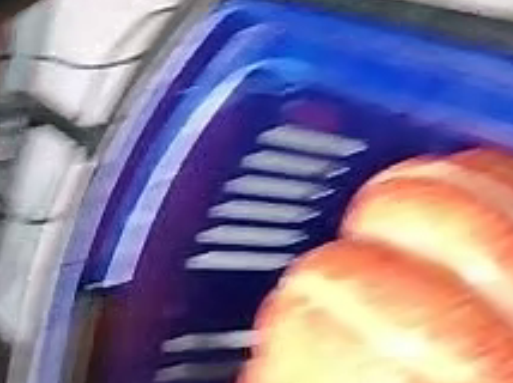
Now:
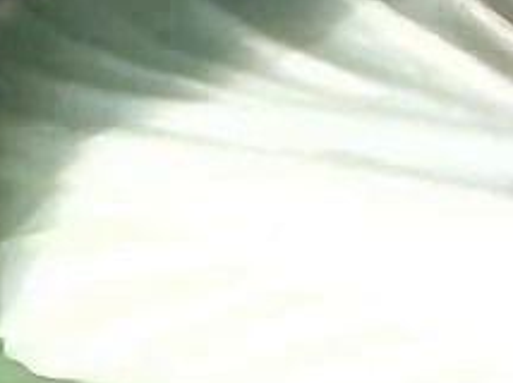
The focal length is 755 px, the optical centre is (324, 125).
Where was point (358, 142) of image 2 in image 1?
out of view
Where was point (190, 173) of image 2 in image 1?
out of view
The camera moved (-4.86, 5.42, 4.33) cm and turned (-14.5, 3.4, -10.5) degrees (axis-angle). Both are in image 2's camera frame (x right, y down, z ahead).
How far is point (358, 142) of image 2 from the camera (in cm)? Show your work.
In image 1: out of view, so can't triangulate
Depth by eye: about 8.6 cm
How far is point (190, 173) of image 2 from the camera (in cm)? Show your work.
In image 1: out of view, so can't triangulate
Depth by eye: about 8.5 cm
